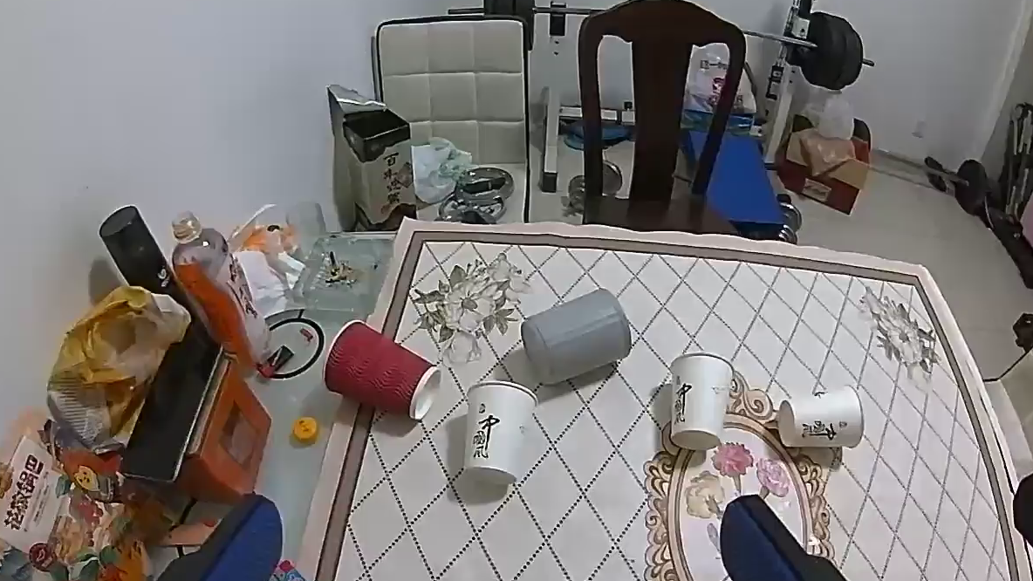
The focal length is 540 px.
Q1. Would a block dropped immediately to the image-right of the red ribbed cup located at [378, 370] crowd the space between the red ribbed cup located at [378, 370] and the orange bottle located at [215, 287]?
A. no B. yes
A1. A

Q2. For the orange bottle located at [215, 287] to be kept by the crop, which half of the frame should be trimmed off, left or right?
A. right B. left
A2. A

